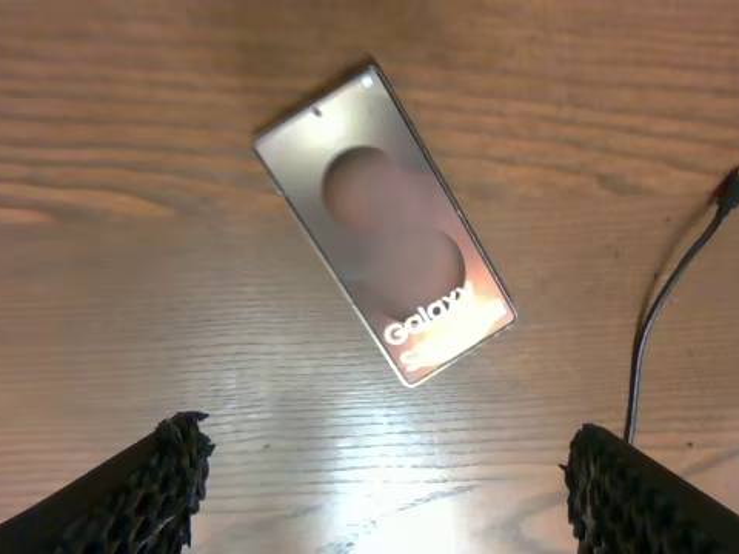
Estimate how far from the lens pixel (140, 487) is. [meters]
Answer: Maybe 0.079 m.
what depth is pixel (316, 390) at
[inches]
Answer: Close to 11.6 in.
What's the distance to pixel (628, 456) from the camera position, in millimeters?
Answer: About 79 mm from the camera.
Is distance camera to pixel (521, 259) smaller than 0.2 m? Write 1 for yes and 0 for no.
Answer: 0
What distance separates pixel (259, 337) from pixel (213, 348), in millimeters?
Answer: Around 26 mm, point to point.
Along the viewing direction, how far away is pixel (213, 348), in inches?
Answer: Maybe 11.1 in.
